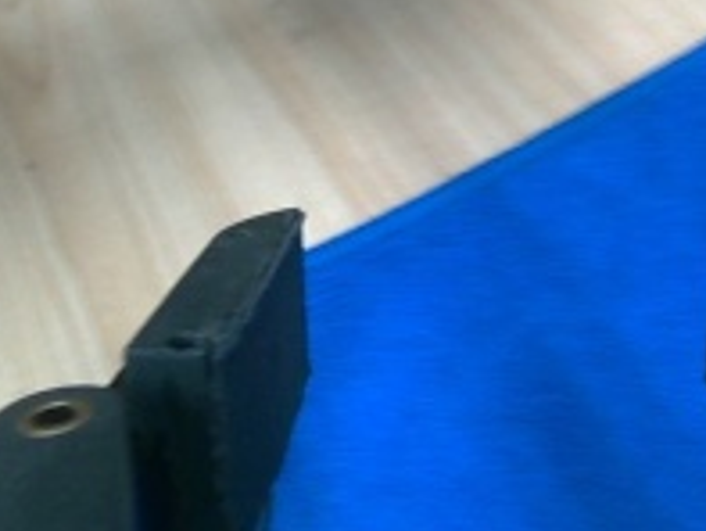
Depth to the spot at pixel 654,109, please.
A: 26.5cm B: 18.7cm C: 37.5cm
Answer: B
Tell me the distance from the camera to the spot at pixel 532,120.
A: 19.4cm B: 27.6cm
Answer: A
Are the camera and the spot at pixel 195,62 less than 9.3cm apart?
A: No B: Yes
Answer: A
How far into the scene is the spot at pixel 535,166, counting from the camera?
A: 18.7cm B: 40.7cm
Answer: A
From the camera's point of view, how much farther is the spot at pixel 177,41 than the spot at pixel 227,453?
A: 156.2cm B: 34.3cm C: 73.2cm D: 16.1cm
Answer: D
